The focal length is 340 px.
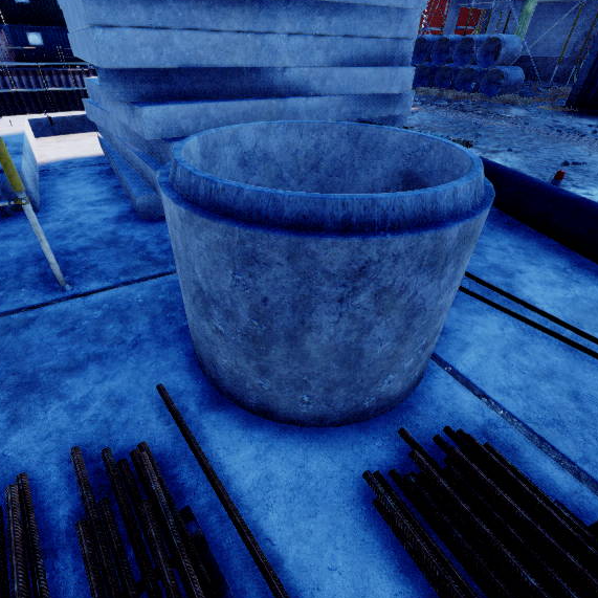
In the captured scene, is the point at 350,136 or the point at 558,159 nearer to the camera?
the point at 350,136

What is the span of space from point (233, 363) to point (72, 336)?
55.9 inches

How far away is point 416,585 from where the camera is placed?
1.33 m

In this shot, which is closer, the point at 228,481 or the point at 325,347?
the point at 325,347

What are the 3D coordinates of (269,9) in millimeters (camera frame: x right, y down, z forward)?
(-314, -3043, 3554)

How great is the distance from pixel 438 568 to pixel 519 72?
19.2 metres

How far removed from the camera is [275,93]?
407 centimetres

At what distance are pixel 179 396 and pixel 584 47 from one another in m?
22.5

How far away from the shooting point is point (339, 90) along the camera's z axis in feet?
14.5

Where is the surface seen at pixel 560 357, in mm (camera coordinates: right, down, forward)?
(1813, 408, 2397)

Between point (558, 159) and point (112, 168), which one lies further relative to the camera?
point (558, 159)

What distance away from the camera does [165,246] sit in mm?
3455

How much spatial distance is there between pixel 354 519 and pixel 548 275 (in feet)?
9.86

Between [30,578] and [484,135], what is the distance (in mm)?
10418

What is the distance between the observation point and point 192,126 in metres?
3.59

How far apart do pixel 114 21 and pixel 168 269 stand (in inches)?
88.8

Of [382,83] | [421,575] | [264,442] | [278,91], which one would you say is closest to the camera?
[421,575]

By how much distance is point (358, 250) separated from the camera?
3.97ft

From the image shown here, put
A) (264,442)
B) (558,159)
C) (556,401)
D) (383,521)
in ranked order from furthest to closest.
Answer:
(558,159) → (556,401) → (264,442) → (383,521)

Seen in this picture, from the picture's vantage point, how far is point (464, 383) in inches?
85.6

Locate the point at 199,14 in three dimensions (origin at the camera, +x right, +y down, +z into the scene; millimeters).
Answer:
(-974, -2775, 3260)

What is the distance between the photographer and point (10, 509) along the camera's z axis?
1319 millimetres

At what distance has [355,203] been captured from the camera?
1.19 meters
